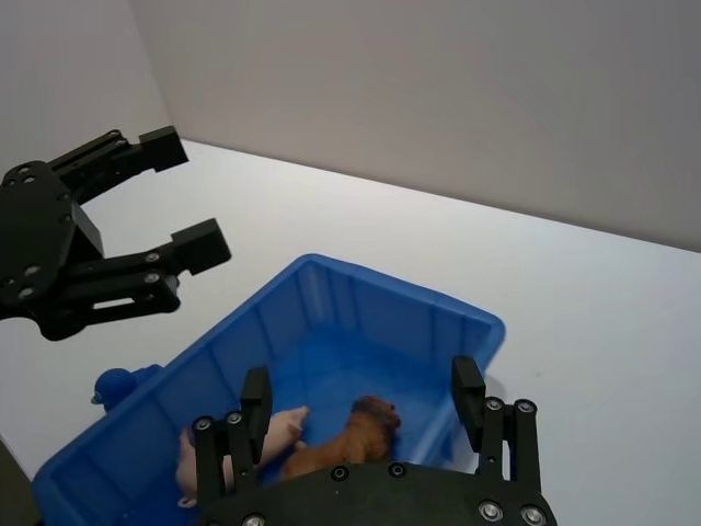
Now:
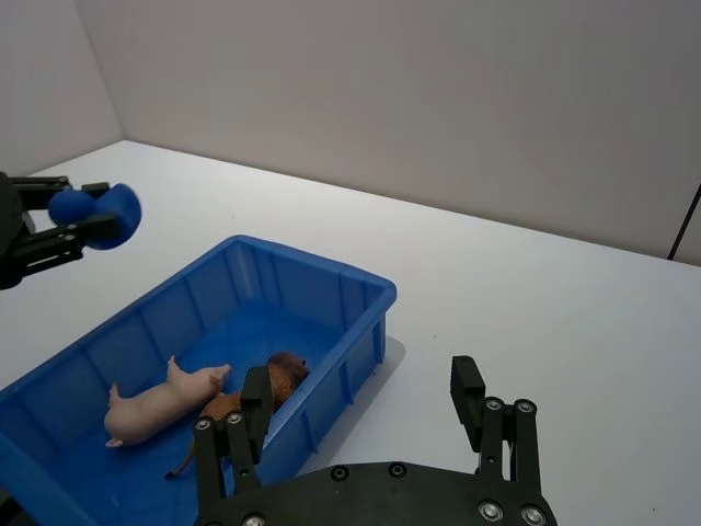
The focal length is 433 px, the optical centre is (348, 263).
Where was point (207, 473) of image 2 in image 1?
on the gripper
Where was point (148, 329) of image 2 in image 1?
[218, 365]
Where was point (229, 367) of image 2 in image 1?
[306, 410]
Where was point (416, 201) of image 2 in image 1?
[497, 205]
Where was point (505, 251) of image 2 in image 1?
[611, 267]
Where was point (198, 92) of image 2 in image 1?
[254, 88]
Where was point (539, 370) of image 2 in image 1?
[680, 426]
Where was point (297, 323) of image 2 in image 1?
[377, 354]
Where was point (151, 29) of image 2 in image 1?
[205, 22]
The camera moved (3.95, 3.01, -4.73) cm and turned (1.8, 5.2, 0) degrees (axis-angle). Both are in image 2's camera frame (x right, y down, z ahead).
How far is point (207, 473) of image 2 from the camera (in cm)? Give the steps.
Match in image 1: it moves with the camera, so can't triangulate
Estimated depth ≈ 12.4 cm
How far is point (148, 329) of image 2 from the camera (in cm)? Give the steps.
Match in image 1: (218, 365)
Lens distortion: small
Without the rotation = (218, 365) rotated by (-1.8, -5.2, 0) degrees = (173, 383)
Disparity in y = 383 - 329 = 54 px
Pixels from centre = 383 - 263 = 120 px
Depth = (focal length * move down - pixels from centre * move ahead) / disparity = (433 * 3.01 - 120 * (-4.73)) / 54 = (1303.33 - (-567.6)) / 54 = 1870.93 / 54 = 34.6 cm
